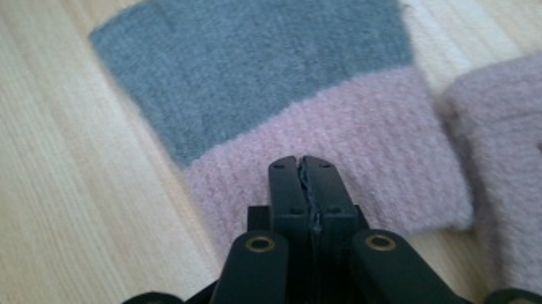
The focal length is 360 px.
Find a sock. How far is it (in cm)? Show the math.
Position in the image: (264, 69)
Edge pixels: (170, 153), (411, 63)
Size in the image = sqrt((411 - 170)^2 + (153 - 63)^2) = 257 px
Actual size: about 8.9 cm
Distance from the camera = focal length * actual size / size in the image = 360 * 8.9 / 257 = 12.5 cm
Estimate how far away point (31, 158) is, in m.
0.142
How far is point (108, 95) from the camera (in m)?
0.139
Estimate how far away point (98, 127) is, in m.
0.139
